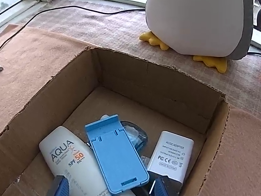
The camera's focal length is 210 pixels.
object width the blue phone stand at <117, 156> (centimeters):
3.5
the sunscreen bottle at <77, 173> range from camera (centimeters):
17.9
estimated depth of the blue phone stand at <117, 156> (centimeters):
18.1
